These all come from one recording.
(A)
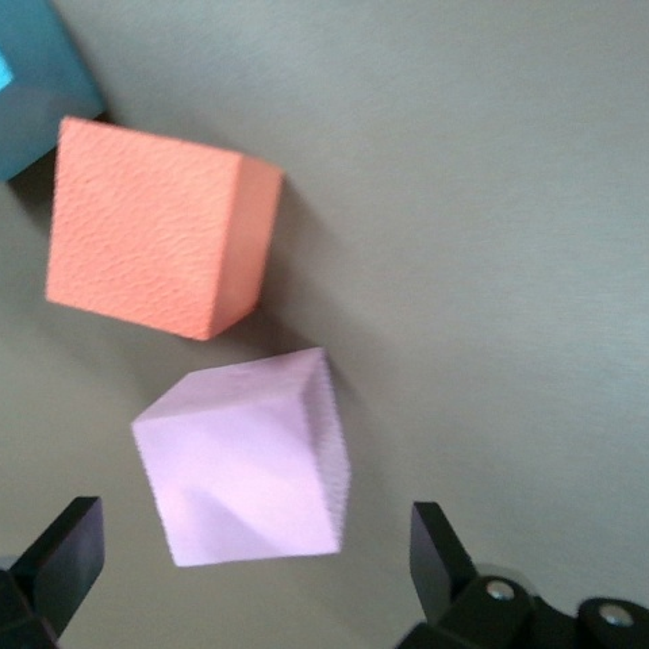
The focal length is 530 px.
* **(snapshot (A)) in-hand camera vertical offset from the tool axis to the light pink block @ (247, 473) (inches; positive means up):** 0.5
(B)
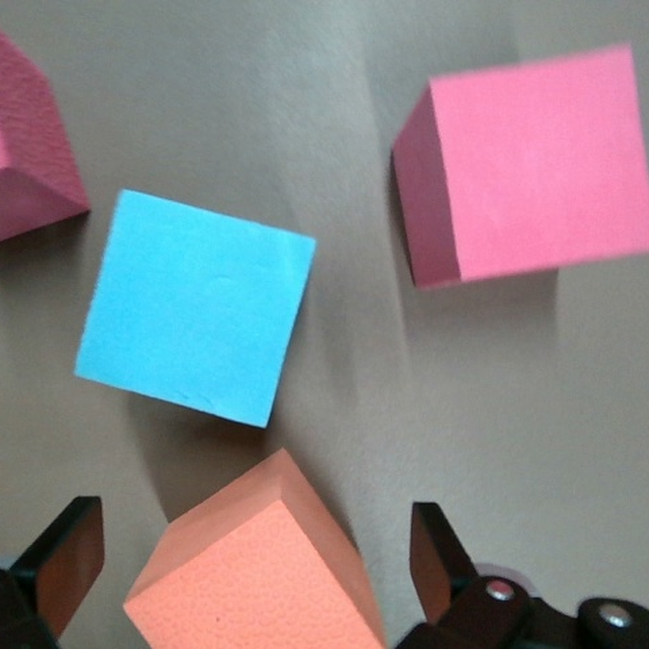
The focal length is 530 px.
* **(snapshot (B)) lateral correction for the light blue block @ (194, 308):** left
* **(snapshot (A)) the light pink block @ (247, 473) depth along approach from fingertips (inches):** 0.6
